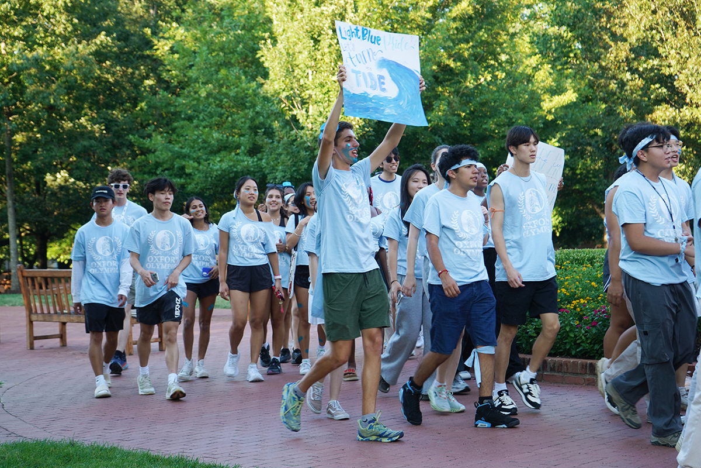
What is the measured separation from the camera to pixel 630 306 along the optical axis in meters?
5.18

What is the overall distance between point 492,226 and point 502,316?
72cm

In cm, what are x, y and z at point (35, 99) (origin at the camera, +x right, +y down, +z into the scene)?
(-1142, -489, 2736)

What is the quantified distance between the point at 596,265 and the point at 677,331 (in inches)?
352

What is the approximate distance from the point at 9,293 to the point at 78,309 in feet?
80.2

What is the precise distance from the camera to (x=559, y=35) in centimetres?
2556

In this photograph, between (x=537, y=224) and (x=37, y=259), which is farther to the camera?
(x=37, y=259)

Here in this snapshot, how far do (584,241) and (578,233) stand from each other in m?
0.51

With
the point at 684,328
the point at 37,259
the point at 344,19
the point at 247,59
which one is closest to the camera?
the point at 684,328

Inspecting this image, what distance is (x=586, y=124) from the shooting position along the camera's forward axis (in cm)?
2455

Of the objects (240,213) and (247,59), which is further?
(247,59)

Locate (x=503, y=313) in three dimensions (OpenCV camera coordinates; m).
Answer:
(1.20, 0.62, 5.91)

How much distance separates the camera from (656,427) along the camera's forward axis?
4.83m

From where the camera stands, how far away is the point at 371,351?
5.29 meters

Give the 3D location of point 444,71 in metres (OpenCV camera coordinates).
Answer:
(3.05, -5.30, 24.55)

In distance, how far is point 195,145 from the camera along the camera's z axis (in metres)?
26.6

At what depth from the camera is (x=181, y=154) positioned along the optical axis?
27.0 meters

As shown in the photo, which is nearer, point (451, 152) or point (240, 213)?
point (451, 152)

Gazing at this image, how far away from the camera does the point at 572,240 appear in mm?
30297

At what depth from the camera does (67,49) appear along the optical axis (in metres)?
27.4

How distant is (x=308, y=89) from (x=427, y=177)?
52.3 feet

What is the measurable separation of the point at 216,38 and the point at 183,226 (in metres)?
20.7

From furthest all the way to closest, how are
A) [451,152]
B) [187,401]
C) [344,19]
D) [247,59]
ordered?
[247,59], [344,19], [187,401], [451,152]
